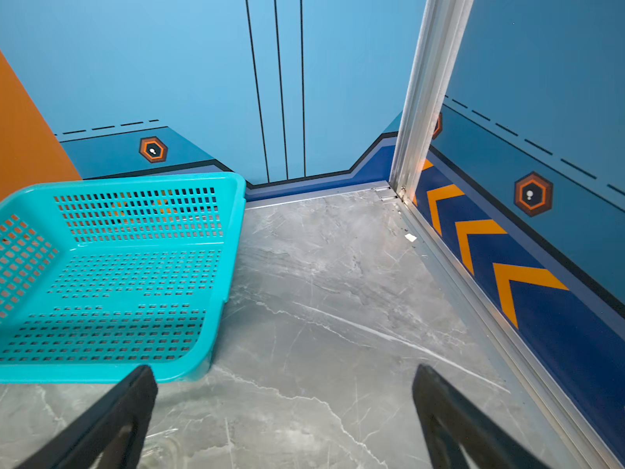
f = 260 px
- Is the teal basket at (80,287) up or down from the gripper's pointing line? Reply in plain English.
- Shift down.
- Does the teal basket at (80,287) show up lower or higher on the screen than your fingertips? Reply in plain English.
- In the camera image, the teal basket at (80,287) appears higher than the fingertips.
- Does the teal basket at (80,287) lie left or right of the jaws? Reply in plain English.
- Left, as far as I can tell.
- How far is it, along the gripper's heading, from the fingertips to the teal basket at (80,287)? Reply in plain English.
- Around 0.247 m to go.
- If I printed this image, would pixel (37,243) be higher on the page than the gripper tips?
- Yes.
